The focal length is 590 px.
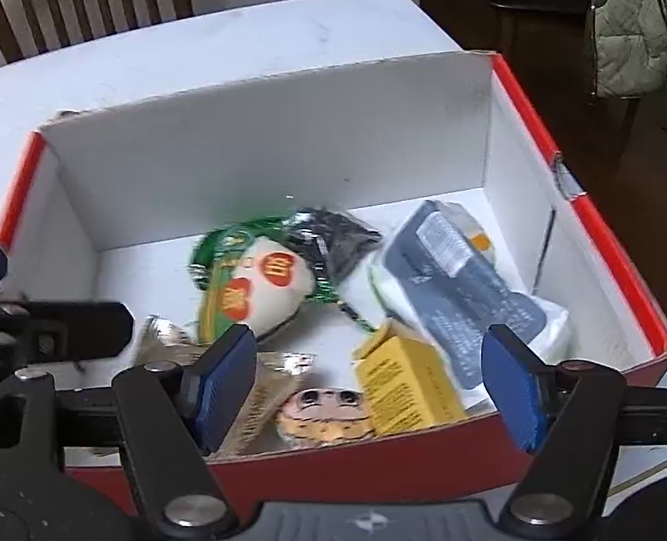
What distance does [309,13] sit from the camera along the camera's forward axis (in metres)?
0.58

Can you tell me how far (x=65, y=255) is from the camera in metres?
0.33

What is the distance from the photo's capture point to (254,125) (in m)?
0.33

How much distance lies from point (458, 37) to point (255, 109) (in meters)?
1.81

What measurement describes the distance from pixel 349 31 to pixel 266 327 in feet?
1.18

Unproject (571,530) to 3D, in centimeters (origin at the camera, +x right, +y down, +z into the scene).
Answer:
(2.5, 2.9, 5.5)

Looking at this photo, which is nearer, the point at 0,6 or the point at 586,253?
the point at 586,253

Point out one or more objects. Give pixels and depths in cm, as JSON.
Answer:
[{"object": "red box", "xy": [580, 215], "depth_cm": 23.9}]

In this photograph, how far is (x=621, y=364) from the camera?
22.1cm

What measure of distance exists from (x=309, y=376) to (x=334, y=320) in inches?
1.49

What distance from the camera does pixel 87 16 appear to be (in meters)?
1.09

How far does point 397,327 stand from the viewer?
0.935ft

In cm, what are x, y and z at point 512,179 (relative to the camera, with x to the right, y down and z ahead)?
(10.3, -5.1, 32.5)

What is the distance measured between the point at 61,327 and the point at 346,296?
20.3 cm

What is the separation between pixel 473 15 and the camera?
79.64 inches

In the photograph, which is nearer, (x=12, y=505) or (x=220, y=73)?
(x=12, y=505)

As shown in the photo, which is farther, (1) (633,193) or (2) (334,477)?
(1) (633,193)

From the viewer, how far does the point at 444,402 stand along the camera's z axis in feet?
0.87
